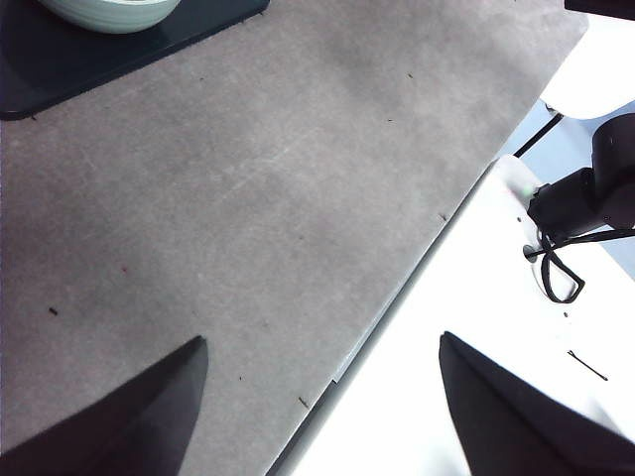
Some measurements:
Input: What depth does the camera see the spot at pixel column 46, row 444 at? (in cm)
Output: 7.4 cm
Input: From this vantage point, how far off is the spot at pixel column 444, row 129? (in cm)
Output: 47.0 cm
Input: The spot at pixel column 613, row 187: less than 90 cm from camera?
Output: yes
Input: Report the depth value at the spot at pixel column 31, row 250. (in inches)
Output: 9.9 in
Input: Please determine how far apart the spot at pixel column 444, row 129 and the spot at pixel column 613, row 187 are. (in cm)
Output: 16.4 cm
